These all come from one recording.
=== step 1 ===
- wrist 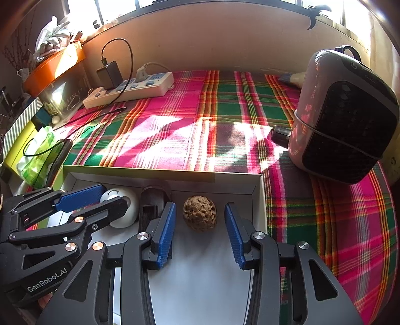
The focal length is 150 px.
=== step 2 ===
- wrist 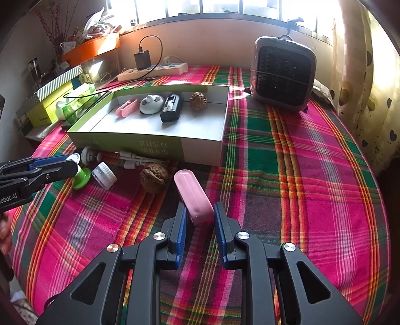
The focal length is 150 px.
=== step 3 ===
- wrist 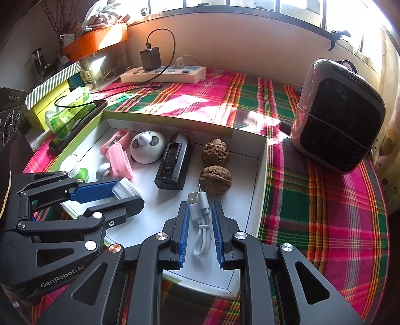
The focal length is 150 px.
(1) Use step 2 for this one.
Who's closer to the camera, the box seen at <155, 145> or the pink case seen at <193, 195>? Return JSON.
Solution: {"estimate": "pink case"}
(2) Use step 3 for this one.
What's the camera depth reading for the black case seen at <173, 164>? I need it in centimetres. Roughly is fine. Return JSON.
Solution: {"estimate_cm": 15}
